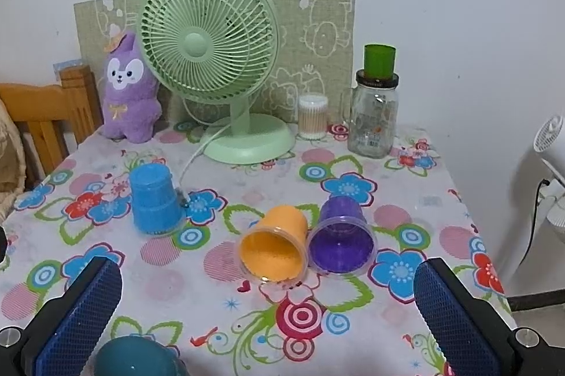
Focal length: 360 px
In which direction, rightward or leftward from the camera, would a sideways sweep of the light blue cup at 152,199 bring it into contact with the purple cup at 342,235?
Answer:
rightward
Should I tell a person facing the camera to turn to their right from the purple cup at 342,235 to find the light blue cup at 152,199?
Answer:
yes
